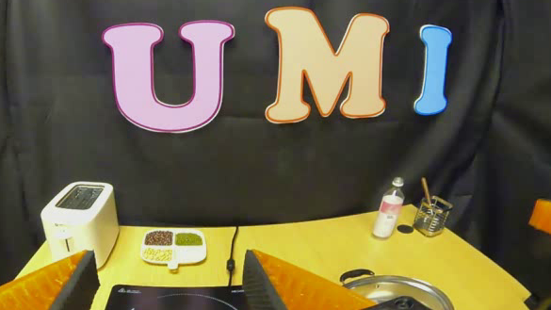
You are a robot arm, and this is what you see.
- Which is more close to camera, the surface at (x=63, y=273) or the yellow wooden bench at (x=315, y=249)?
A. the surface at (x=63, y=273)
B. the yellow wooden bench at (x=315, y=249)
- A
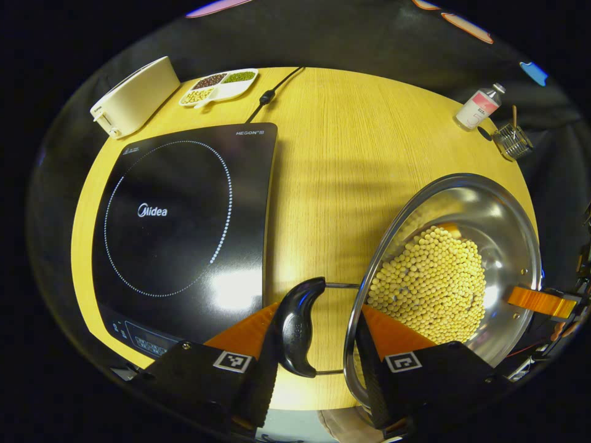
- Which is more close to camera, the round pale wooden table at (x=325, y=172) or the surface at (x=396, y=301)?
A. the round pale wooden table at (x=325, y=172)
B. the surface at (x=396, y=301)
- B
